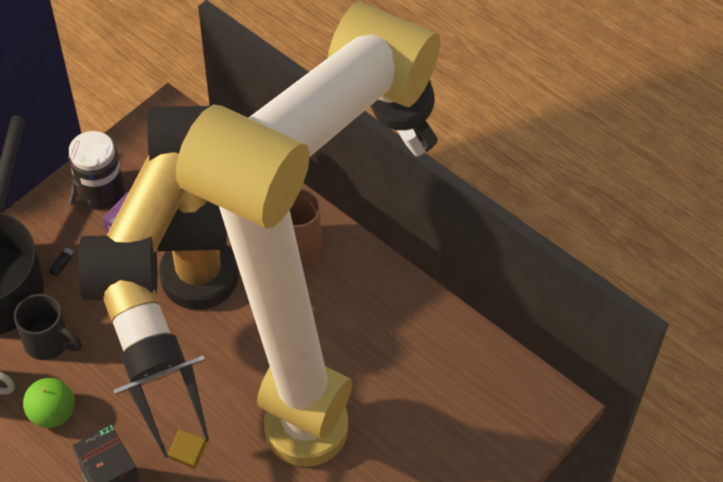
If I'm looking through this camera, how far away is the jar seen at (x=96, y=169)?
7.4 ft
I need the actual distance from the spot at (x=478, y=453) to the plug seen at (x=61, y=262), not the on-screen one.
2.3 ft
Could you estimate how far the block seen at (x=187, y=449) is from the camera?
6.5 ft
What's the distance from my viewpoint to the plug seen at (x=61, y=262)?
7.5 ft
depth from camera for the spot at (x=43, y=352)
7.1 ft
